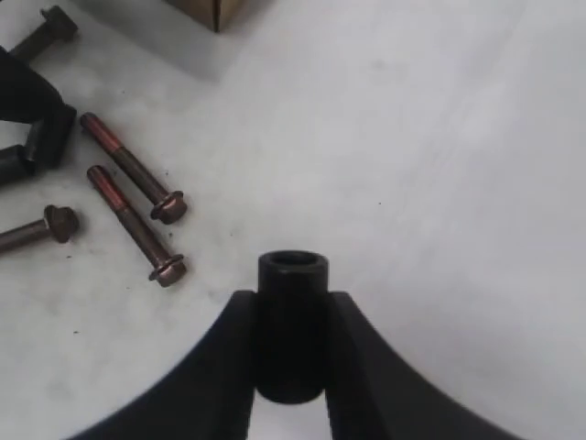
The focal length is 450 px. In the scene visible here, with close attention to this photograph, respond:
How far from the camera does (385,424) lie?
63mm

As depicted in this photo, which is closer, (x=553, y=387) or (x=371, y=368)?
(x=371, y=368)

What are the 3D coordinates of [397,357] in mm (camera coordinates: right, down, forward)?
(20, 30, 86)

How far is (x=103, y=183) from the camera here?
0.24m

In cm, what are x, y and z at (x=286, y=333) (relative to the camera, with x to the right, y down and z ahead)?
(-0.2, 3.1, 10.5)

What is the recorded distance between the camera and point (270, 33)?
26.4cm

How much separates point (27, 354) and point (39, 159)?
99 millimetres

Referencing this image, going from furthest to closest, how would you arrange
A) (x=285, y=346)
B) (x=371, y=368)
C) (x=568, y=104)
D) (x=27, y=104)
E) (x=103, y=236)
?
(x=568, y=104) > (x=103, y=236) > (x=27, y=104) > (x=285, y=346) > (x=371, y=368)

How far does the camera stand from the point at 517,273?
0.26 meters

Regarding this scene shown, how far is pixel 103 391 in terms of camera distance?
0.760 ft

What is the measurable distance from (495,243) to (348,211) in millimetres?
87

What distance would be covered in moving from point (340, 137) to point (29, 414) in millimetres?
218

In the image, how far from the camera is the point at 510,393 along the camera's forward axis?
24.9 cm

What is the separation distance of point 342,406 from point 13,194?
8.79 inches

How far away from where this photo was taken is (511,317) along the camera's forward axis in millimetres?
255

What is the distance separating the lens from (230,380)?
7.5 cm

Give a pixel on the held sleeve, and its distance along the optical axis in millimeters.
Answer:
[293,269], 106 millimeters

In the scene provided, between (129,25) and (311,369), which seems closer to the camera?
(311,369)
